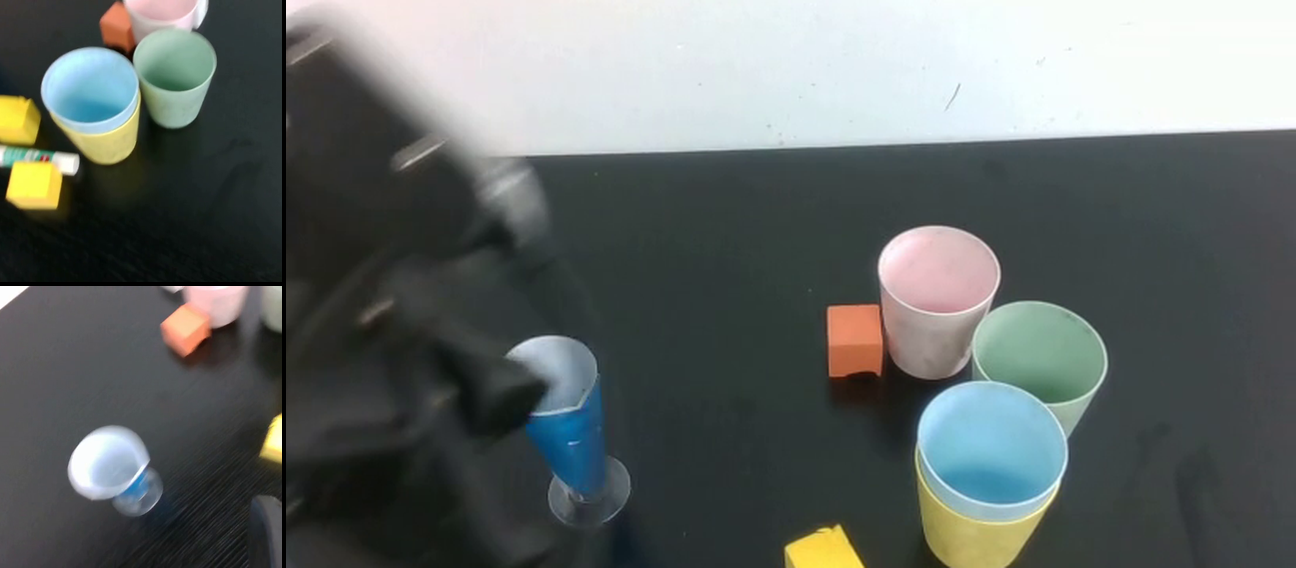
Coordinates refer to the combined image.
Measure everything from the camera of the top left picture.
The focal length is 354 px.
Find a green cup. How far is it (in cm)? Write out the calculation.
Position in the image: (174, 79)
Endpoints: (165, 29), (193, 120)
Span in pixels = sqrt((193 - 165)^2 + (120 - 29)^2) = 95 px
Actual span: about 10.3 cm
Depth = focal length * actual span / span in pixels = 354 * 10.3 / 95 = 38.4 cm
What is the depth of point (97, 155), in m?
0.35
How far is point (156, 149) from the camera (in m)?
0.39
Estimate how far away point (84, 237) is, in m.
0.34
